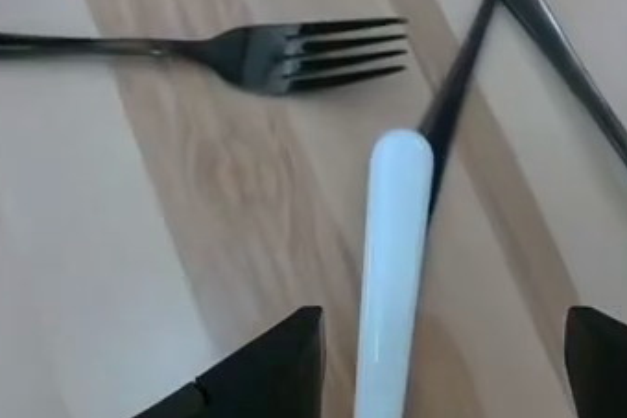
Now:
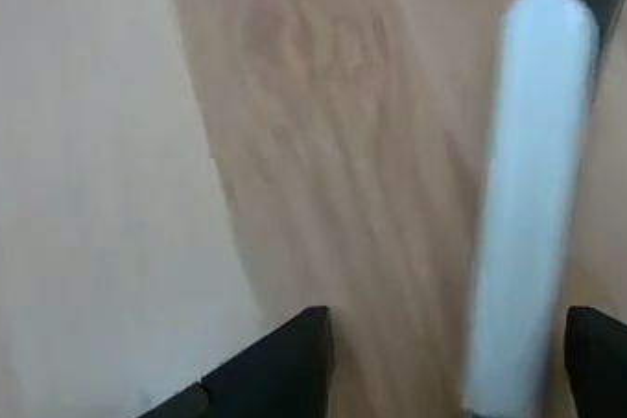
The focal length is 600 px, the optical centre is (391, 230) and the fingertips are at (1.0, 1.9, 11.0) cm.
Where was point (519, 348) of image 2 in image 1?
[388, 382]
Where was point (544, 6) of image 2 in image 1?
[398, 145]
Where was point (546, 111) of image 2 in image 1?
[400, 219]
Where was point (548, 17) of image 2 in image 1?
[401, 153]
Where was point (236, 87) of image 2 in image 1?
[193, 214]
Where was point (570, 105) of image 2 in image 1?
[418, 215]
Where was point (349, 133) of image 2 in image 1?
[272, 239]
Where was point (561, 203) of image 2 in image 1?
[414, 284]
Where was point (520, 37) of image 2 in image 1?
[382, 168]
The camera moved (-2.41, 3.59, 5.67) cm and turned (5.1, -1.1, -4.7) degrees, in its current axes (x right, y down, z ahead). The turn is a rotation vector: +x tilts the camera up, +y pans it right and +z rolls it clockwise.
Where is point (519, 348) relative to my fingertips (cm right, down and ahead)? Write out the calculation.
Match in image 1: (388, 382)
Lens distortion: small
With the camera's turn undone = (388, 382) rotated by (-5.1, 1.1, 4.7) degrees = (385, 440)
Disparity in x = 385 − 519 = -134 px
Pixels from centre = 385 − 391 = -6 px
Depth = (focal length × move right − pixels from centre × move ahead) ÷ disparity = (600 × (-2.41) − (-6) × 5.67) ÷ (-134) = (-1446 − (-34.02)) ÷ (-134) = -1411.98 ÷ (-134) = 10.5 cm
Right of the camera = (x − centre x) × depth ÷ focal length = (519 − 391) × 10.5 ÷ 600 = 2.2 cm
Down from the camera = (y − centre y) × depth ÷ focal length = (348 − 230) × 10.5 ÷ 600 = 2.1 cm
Offset = (right, down, depth) − fingertips = (2.2, 2.1, 10.5) − (1.0, 1.9, 11.0) = (1.2, 0.2, -0.5) cm
Between the fingers? yes
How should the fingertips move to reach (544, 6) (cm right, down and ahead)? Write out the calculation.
Match in image 1: (398, 145)
Lens distortion: small
With the camera's turn undone = (398, 145) rotated by (-5.1, 1.1, 4.7) degrees = (414, 200)
Disparity in y = 200 − 6 = 194 px
Pixels from centre = 200 − 230 = -30 px
Depth = (focal length × move down − pixels from centre × move ahead) ÷ disparity = (600 × 3.59 − (-30) × 5.67) ÷ 194 = (2154 − (-170.1)) ÷ 194 = 2324.1 ÷ 194 = 12.0 cm
Right of the camera = (x − centre x) × depth ÷ focal length = (544 − 391) × 12.0 ÷ 600 = 3.1 cm
Down from the camera = (y − centre y) × depth ÷ focal length = (6 − 230) × 12.0 ÷ 600 = -4.5 cm
Offset = (right, down, depth) − fingertips = (3.1, -4.5, 12.0) − (1.0, 1.9, 11.0) = (2.1, -6.4, 1.0) cm
Between the fingers? no
